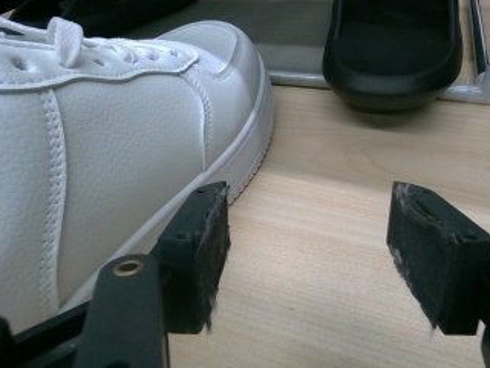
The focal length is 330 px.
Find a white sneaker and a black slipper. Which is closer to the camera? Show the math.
White sneaker: at (104, 123), depth ≈ 11.7 cm
Black slipper: at (394, 43), depth ≈ 23.4 cm
Compare the depths: 11.7 < 23.4
Closer to the camera: white sneaker
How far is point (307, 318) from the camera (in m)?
0.138
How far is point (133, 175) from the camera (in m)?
0.126
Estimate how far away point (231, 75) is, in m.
0.187
